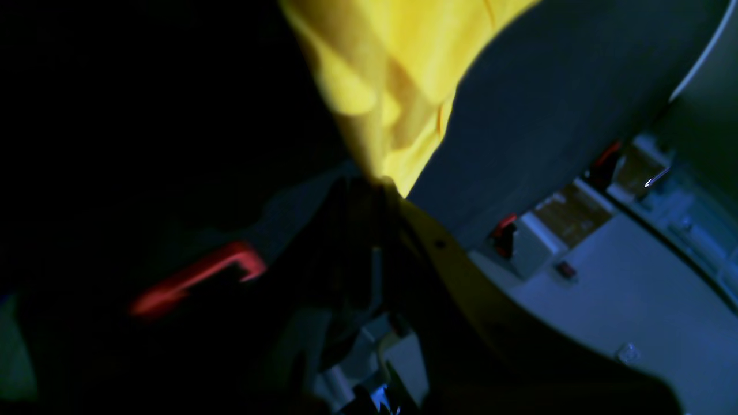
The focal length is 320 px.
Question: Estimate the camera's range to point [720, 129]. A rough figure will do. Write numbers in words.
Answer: Eighteen inches.

